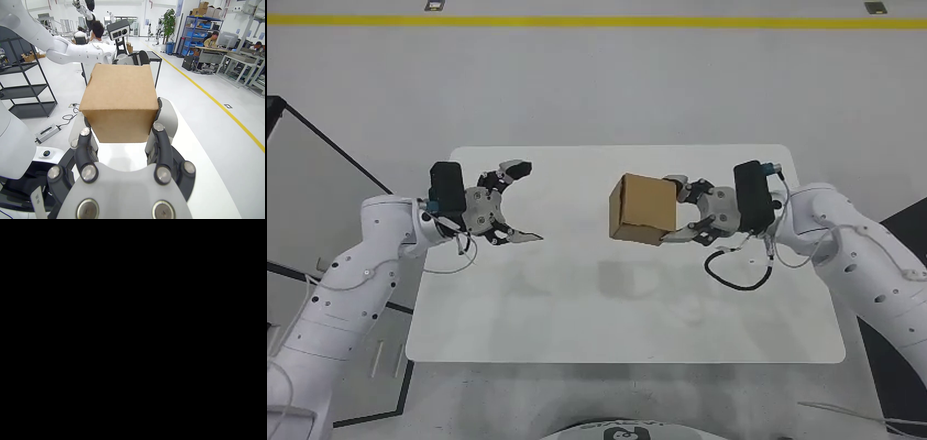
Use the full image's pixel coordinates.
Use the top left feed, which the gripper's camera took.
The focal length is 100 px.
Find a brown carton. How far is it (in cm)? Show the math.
Pixel: (118, 103)
Edges: (80, 103), (158, 104)
Size in the image = √((158 − 80)² + (104 − 103)²) = 78 px
Physical size ≈ 7.8 cm
Distance = focal length × physical size ÷ size in the image = 100 × 7.8 ÷ 78 = 10.0 cm
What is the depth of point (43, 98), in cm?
179.0
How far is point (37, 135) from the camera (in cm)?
110.1
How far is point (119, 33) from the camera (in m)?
0.303
